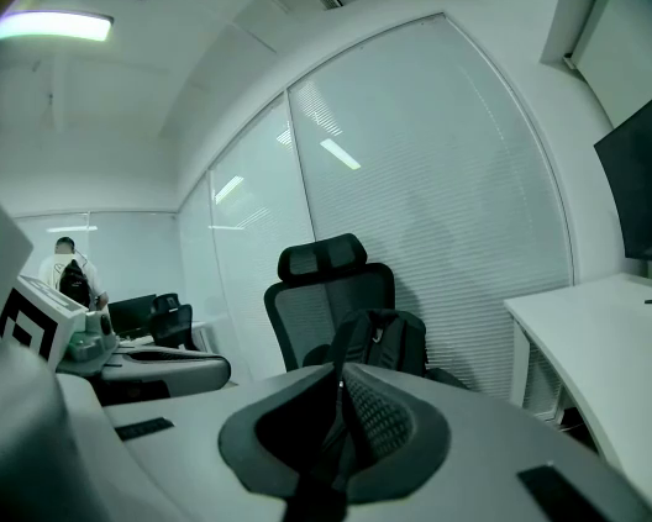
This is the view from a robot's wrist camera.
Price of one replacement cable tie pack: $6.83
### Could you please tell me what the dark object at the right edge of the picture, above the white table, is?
A monitor or screen

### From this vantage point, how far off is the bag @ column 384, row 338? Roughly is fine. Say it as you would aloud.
Fifty-four centimetres

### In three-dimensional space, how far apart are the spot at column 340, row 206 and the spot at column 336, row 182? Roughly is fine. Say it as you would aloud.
Fourteen centimetres

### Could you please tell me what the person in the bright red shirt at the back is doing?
The person's shirt is white, not red, and they are standing near a desk with their back to the camera.

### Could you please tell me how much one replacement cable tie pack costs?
$6.83

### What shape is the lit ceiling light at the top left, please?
The ceiling light is long and narrow, with a rounded end.

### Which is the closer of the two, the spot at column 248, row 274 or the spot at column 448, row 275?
The spot at column 448, row 275

